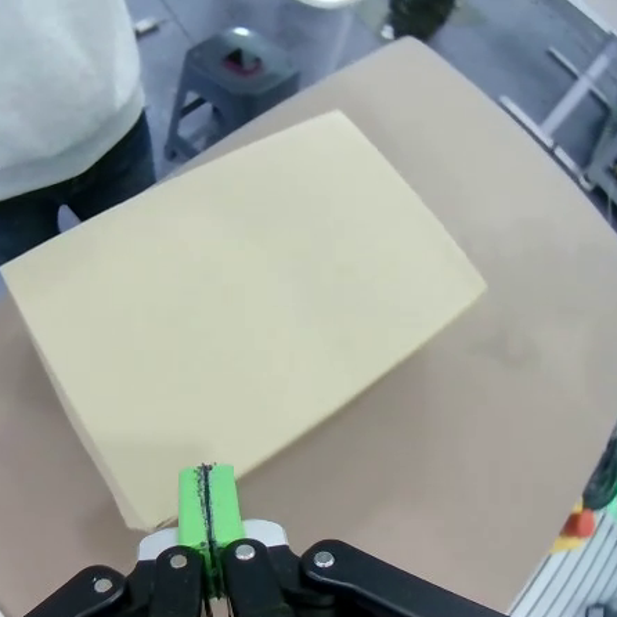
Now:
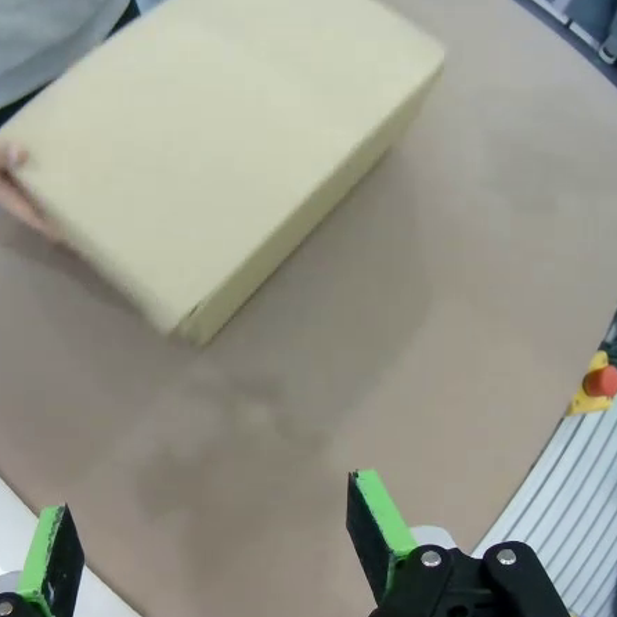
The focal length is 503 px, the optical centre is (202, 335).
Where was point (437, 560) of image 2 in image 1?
on the gripper
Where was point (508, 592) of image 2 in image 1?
on the gripper
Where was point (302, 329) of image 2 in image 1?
[313, 472]
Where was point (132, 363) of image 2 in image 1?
hidden
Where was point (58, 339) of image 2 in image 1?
[58, 450]
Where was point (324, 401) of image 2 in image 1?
hidden
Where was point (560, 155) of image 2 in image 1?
[564, 310]
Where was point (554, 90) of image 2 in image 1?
[564, 244]
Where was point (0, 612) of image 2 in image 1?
on the gripper
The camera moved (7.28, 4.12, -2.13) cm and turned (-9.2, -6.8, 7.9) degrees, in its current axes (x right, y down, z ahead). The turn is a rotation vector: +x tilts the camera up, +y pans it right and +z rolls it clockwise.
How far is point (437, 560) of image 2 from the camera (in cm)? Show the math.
In image 1: it moves with the camera, so can't triangulate
Depth ≈ 9.3 cm
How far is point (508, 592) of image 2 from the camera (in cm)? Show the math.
In image 1: it moves with the camera, so can't triangulate
Depth ≈ 7.8 cm
